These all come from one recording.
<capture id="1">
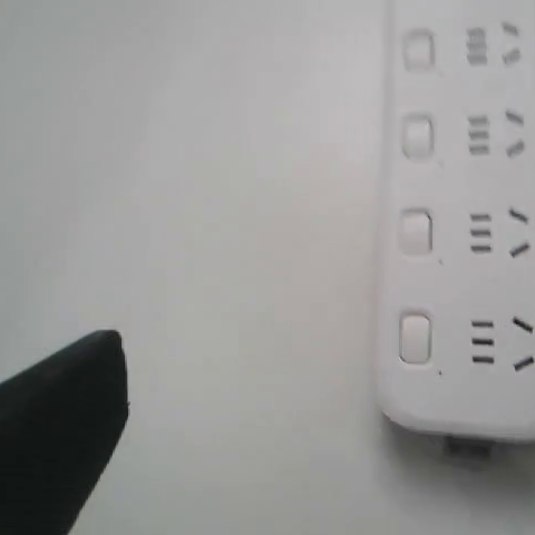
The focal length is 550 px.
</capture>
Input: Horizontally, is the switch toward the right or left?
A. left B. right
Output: B.
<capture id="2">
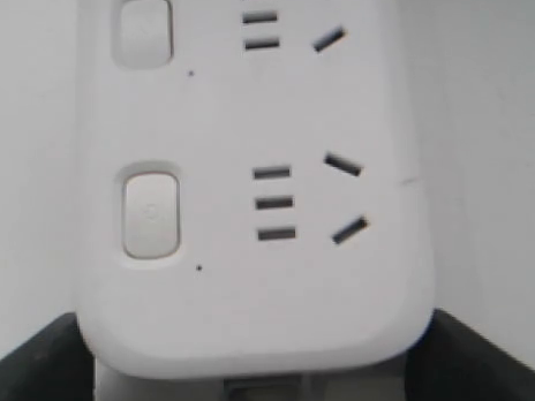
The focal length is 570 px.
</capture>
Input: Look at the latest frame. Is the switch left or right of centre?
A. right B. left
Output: B.
